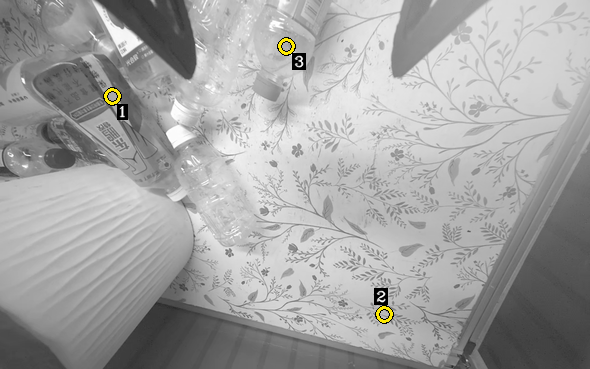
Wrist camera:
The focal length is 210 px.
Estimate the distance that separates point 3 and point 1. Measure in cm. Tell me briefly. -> The distance is about 20.0 cm.
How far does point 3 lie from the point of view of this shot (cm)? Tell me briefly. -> Roughly 20.3 cm from the viewpoint.
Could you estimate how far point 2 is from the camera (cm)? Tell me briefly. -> Looks like 34.4 cm.
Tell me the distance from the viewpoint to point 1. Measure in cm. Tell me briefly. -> It's about 22.9 cm away.
